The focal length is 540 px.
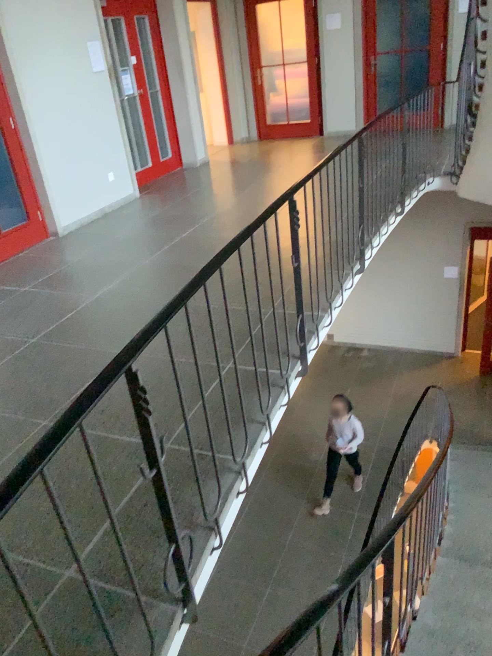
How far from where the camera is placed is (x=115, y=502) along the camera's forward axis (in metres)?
2.10

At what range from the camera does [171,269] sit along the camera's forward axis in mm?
4250

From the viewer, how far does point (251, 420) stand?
8.30ft

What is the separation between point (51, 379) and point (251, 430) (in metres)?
1.24

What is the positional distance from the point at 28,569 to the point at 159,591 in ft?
1.55

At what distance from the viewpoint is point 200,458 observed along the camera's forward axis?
2.27 metres

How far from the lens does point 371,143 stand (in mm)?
3945

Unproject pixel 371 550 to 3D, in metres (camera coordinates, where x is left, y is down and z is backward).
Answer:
(-0.43, 0.78, -1.83)

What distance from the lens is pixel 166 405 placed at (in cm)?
252

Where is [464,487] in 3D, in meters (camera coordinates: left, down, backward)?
(-1.99, 1.51, -4.94)

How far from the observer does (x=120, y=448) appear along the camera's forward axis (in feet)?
7.95

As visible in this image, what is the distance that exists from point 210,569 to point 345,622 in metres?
0.55

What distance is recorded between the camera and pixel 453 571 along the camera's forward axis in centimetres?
346

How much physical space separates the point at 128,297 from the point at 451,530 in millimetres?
2988

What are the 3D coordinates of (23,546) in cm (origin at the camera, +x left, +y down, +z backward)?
(79, 80, -194)

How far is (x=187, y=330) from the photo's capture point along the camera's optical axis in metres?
1.83

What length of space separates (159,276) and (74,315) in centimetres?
73

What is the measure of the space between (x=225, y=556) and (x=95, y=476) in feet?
2.01
